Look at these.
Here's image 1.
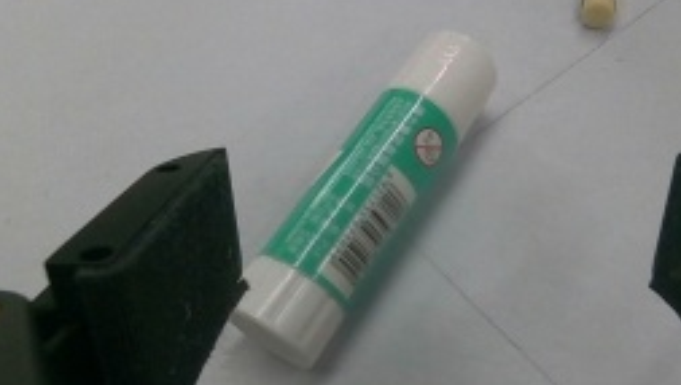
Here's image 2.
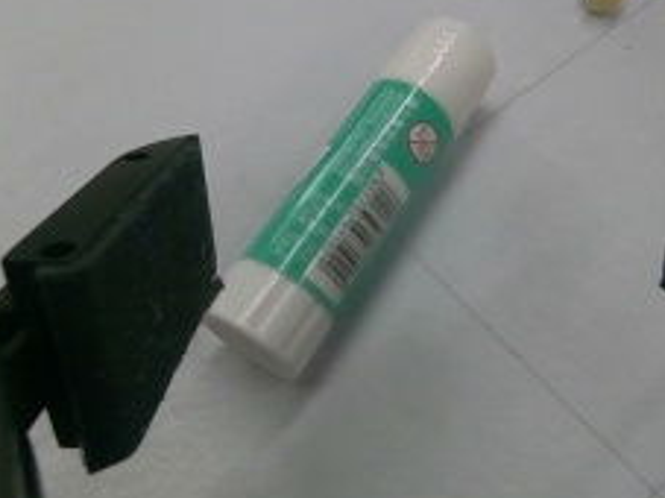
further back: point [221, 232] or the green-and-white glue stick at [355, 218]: point [221, 232]
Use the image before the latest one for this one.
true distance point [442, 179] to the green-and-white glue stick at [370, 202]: 0.04 m
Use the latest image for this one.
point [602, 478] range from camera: 0.13 m
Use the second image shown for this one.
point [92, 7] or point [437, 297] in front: point [437, 297]
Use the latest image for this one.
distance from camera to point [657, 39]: 0.18 m
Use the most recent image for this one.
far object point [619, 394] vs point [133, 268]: point [619, 394]
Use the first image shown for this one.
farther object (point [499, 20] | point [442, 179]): point [499, 20]
